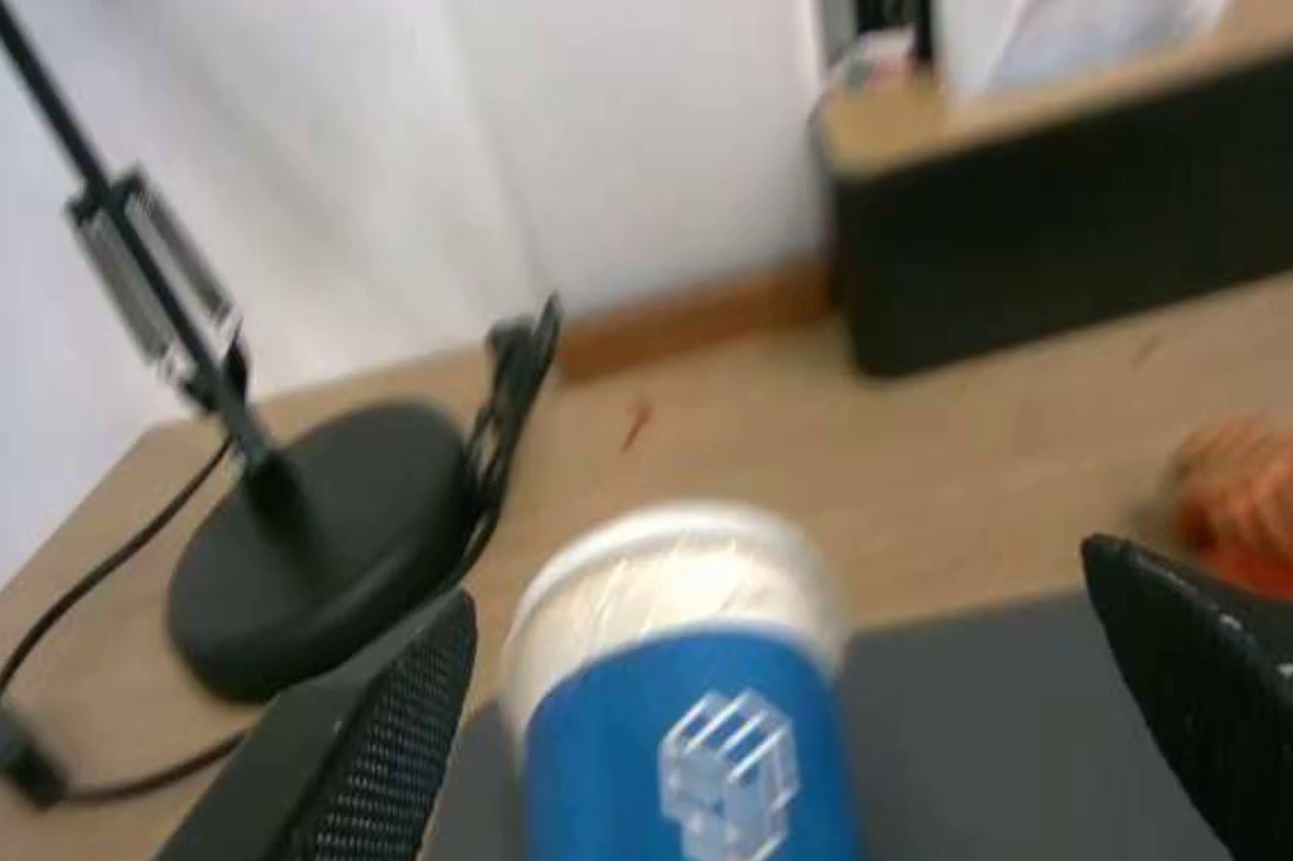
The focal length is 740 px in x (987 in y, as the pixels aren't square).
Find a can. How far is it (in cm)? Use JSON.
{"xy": [676, 646], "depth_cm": 16.9}
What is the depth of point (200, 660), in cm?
32.7
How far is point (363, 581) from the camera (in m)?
0.329
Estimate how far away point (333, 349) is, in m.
0.467
